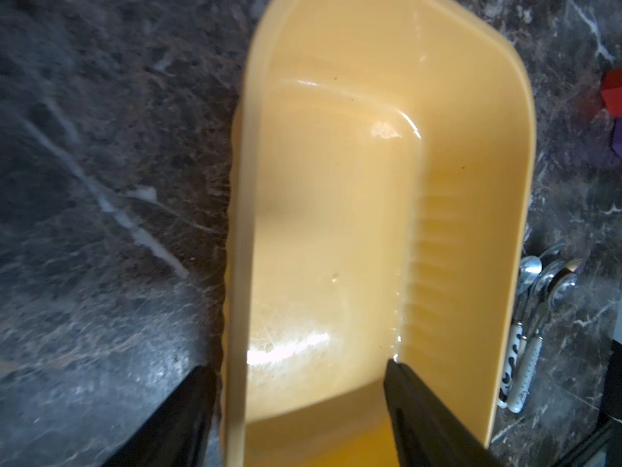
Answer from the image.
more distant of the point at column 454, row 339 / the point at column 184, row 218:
point at column 454, row 339
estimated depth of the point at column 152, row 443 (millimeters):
59
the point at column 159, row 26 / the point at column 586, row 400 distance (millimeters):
750
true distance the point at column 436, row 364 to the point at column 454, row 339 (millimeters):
24
